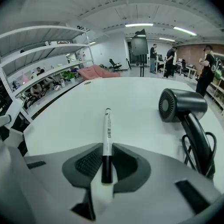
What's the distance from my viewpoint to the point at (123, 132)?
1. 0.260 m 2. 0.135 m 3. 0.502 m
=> 2
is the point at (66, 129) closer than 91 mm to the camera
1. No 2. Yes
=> 1
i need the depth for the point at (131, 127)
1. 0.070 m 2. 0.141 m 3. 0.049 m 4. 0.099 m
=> 2
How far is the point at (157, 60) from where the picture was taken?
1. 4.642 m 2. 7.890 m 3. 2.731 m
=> 3
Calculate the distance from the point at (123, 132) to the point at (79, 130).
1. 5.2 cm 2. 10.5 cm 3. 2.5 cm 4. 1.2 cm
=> 2
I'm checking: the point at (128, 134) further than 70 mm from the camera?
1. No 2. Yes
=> 2
